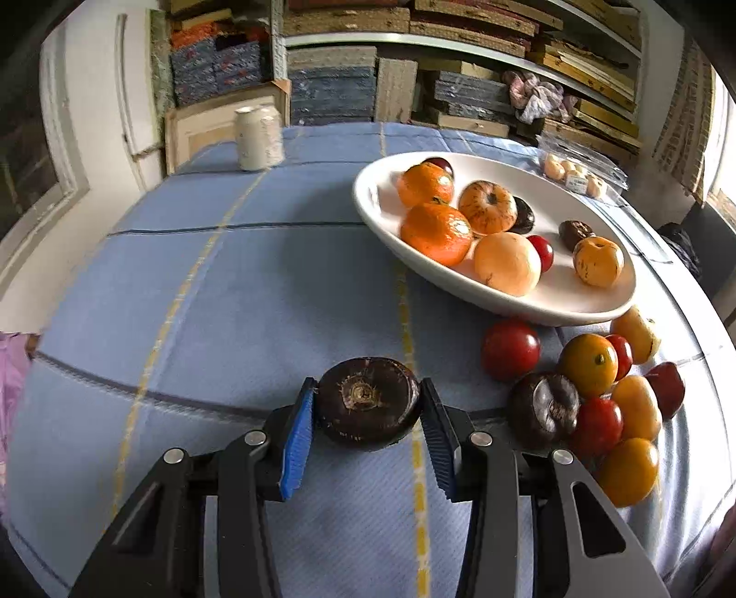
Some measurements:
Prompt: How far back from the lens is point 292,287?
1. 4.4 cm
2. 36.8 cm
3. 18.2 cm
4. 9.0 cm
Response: 3. 18.2 cm

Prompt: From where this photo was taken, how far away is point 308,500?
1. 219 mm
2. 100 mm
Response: 2. 100 mm

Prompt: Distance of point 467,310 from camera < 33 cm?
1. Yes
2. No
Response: 1. Yes

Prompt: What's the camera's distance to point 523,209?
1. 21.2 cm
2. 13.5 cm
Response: 1. 21.2 cm

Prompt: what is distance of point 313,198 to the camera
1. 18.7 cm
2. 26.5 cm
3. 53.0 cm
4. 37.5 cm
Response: 2. 26.5 cm

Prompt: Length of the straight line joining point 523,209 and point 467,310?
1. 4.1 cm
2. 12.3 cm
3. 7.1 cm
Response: 2. 12.3 cm

